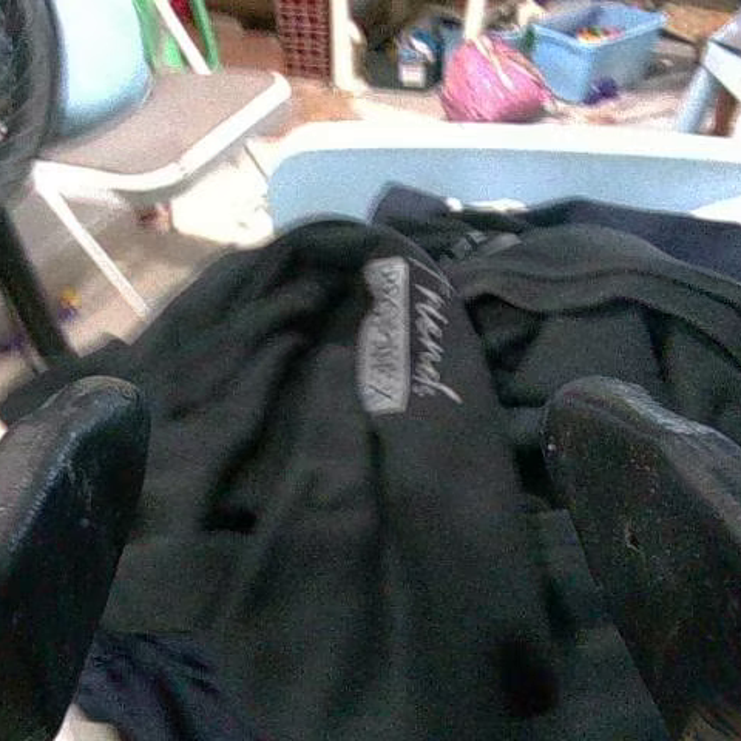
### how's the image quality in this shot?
it's grainy and a bit blurry, with the background washed out by bright light.

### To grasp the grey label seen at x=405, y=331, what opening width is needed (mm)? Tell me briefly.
The physical width of the grey label seen at x=405, y=331 comes out to 18 mm.

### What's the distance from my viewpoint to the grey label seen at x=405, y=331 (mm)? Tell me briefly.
The grey label seen at x=405, y=331 sits 214 mm from the camera.

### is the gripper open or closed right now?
it's open, with a wide gap between the two black fingers.

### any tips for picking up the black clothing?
pinch a raised fold and lift slowly

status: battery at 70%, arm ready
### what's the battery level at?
the battery is at 70%.

